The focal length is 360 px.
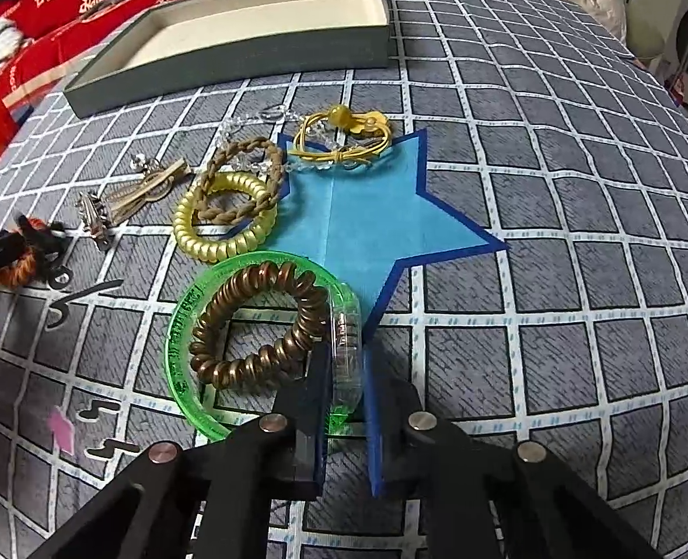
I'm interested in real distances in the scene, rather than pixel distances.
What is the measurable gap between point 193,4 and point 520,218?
448 mm

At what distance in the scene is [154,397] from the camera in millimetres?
128

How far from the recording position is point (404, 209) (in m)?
0.165

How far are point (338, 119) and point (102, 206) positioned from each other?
15.4 cm

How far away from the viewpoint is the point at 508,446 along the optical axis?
11.0 cm

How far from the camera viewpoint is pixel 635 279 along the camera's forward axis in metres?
0.138

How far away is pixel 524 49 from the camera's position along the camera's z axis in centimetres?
25.3

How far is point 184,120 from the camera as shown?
21.7cm

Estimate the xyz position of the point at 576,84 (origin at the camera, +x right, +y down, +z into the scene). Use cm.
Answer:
(19.8, -16.3, 22.4)

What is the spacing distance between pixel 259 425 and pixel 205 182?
13.0 centimetres

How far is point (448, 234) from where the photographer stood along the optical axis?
6.19 inches

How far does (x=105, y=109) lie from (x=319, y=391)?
0.313m

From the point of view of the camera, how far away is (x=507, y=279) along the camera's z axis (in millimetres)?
144

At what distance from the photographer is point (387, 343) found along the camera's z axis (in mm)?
135

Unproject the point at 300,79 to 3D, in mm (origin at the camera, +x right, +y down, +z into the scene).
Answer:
(-32, -145, 231)

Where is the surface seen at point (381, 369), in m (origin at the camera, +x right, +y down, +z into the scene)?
(0.011, 0.026, 0.104)

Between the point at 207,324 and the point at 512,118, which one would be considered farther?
the point at 512,118

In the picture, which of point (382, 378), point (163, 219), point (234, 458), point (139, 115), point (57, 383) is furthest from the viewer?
point (139, 115)

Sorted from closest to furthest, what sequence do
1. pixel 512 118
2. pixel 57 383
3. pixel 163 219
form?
pixel 57 383, pixel 163 219, pixel 512 118

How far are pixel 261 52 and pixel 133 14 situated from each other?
114.7 centimetres

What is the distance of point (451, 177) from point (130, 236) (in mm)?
174

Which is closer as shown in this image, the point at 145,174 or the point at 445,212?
the point at 445,212
